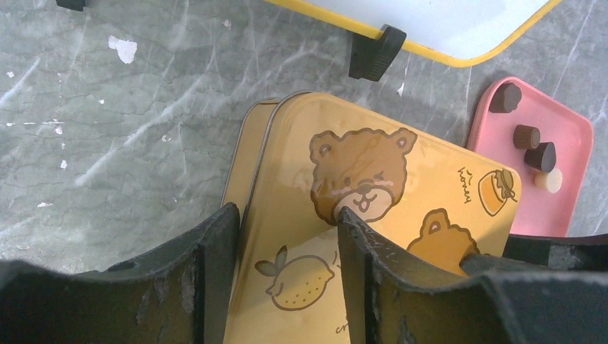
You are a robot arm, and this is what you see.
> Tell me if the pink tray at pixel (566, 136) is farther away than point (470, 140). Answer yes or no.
Yes
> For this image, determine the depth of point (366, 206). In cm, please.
Close to 15.6 centimeters.
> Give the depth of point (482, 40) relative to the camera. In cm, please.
Point (482, 40) sits about 18.6 centimeters away.
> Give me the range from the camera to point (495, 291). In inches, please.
Somewhere near 1.4 inches.
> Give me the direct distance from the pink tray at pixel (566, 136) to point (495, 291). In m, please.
approx 0.433 meters
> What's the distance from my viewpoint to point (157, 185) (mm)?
Approximately 165 millimeters.
